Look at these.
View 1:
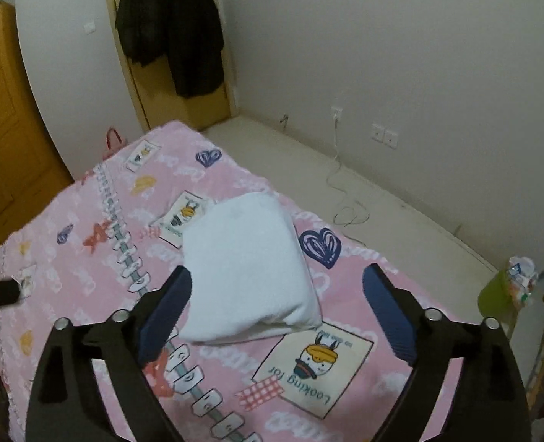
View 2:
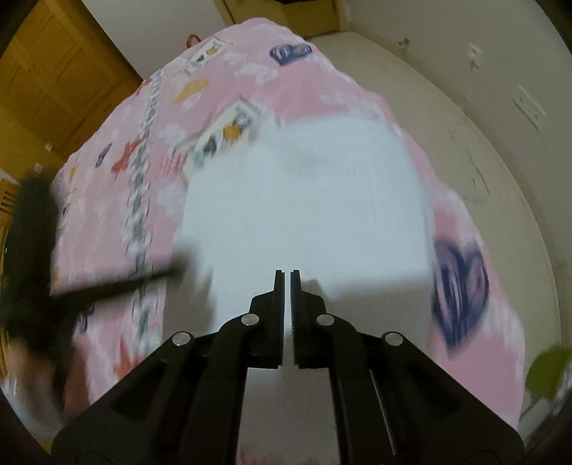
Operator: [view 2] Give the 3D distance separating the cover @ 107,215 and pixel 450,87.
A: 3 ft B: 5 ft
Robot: B
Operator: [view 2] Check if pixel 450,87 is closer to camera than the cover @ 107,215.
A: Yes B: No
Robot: B
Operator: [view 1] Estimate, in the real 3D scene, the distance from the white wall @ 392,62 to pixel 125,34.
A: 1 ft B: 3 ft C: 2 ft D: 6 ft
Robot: D
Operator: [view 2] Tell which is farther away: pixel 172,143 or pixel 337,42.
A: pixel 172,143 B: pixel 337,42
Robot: B
